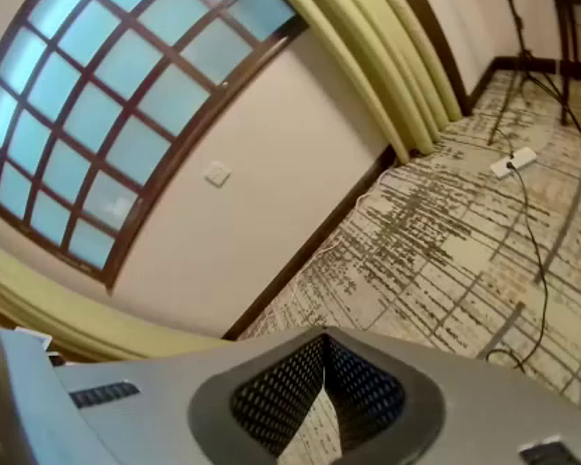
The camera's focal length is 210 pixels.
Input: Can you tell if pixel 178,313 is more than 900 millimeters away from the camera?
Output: yes
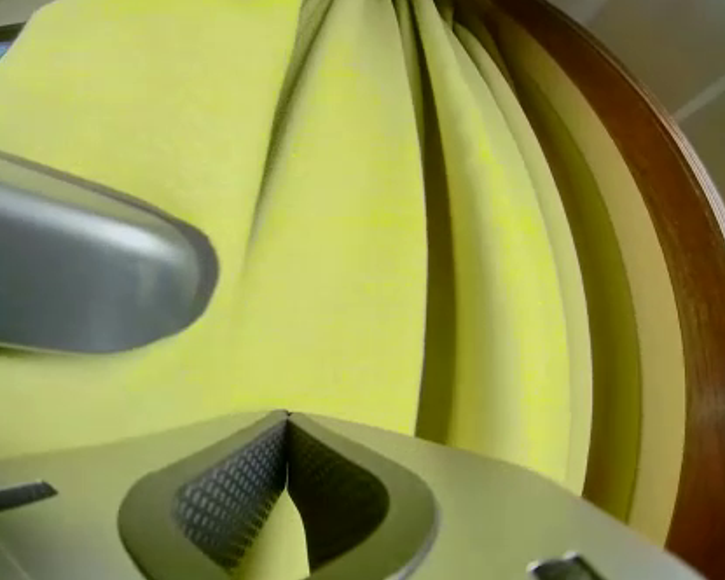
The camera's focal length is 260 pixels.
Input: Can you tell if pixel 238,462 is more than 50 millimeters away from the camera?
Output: yes
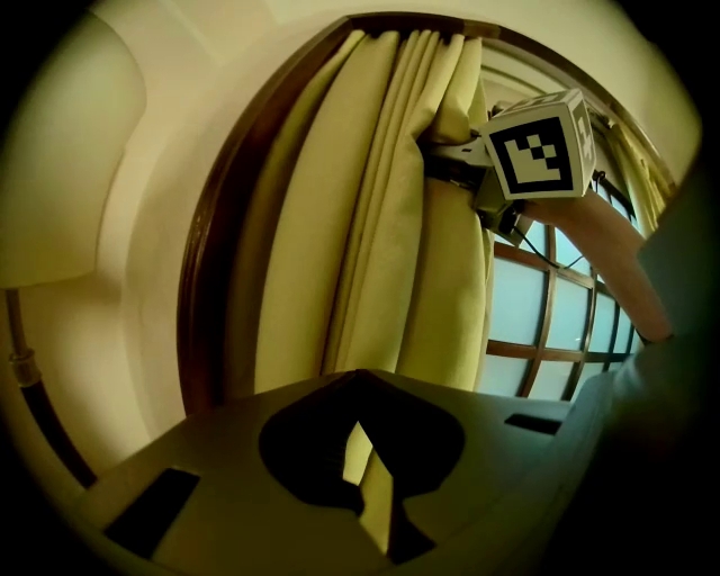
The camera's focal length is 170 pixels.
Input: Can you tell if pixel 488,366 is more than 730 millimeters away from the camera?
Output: no
